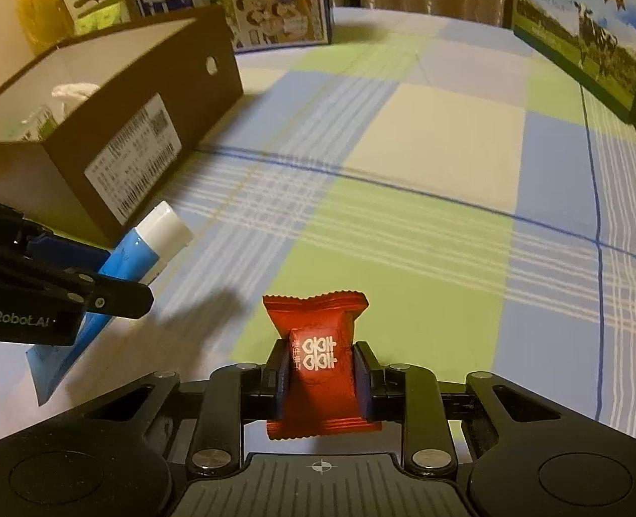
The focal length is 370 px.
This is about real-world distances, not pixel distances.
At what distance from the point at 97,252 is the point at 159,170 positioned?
0.15m

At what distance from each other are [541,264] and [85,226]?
359 mm

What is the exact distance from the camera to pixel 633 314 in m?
0.20

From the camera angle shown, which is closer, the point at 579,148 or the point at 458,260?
the point at 458,260

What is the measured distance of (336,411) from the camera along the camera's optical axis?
127 millimetres

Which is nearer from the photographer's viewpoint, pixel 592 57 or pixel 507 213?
pixel 507 213

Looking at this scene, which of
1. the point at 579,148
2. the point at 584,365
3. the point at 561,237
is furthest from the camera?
the point at 579,148

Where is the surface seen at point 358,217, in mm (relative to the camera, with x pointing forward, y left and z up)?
(278, -30, 30)

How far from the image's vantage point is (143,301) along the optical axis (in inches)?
6.96

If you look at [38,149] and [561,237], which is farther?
[561,237]

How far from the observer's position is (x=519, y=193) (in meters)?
0.28

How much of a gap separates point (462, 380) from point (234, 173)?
0.825ft

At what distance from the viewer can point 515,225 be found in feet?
0.84

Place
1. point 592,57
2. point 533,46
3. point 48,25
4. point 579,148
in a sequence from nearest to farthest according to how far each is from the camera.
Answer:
1. point 579,148
2. point 592,57
3. point 533,46
4. point 48,25

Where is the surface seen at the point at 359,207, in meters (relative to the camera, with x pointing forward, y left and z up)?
(0.283, -0.032, 0.039)

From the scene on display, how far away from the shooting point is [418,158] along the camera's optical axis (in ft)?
1.02

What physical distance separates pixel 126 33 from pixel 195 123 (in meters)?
0.20

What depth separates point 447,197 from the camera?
28.0cm

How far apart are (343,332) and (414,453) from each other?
0.257 ft

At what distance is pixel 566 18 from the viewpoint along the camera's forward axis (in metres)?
0.35

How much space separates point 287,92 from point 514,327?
34.6 centimetres

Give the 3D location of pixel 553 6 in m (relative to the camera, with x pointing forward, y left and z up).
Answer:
(0.362, -0.332, 0.357)

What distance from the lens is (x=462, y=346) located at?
0.21 m
